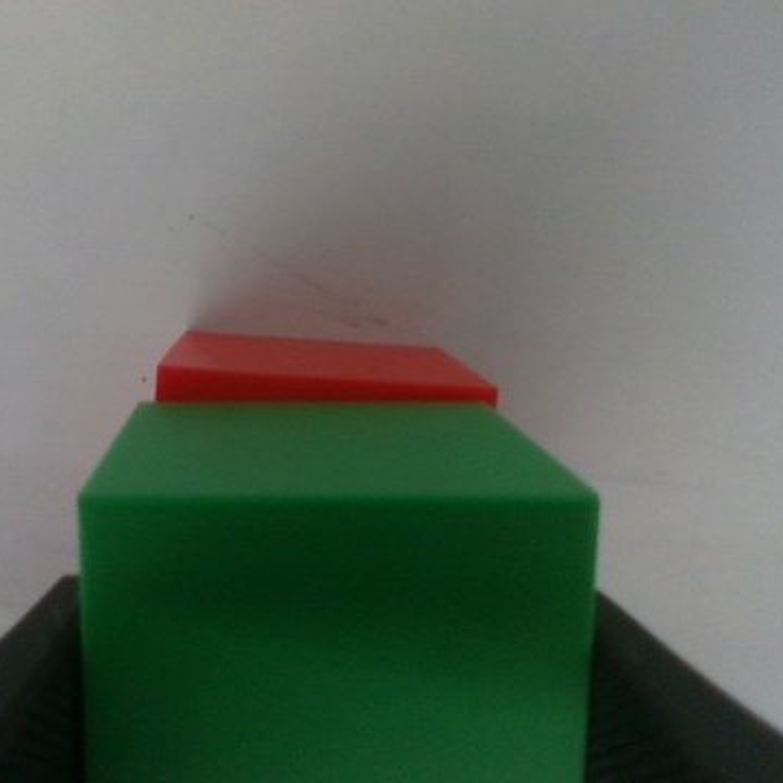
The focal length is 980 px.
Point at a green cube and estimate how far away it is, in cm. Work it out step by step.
Location: (340, 547)
Edge pixels: (81, 592), (592, 592)
Size in pixels = 592 − 81 = 511 px
True size ≈ 5.6 cm
Depth = focal length × true size ÷ size in pixels = 980 × 5.6 ÷ 511 = 10.7 cm
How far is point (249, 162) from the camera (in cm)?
18.1
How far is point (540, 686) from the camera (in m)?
0.11
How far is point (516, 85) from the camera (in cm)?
18.0
